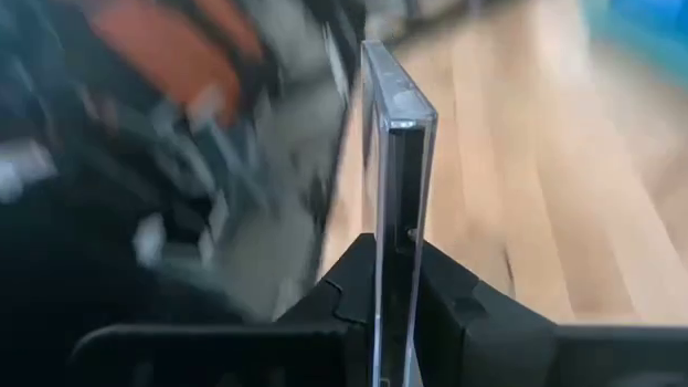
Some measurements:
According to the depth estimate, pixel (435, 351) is 70mm from the camera.
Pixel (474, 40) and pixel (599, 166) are 425mm apart.
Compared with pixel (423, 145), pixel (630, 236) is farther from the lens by 293mm.
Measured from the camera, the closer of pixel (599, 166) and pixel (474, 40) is pixel (599, 166).
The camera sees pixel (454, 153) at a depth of 576mm.
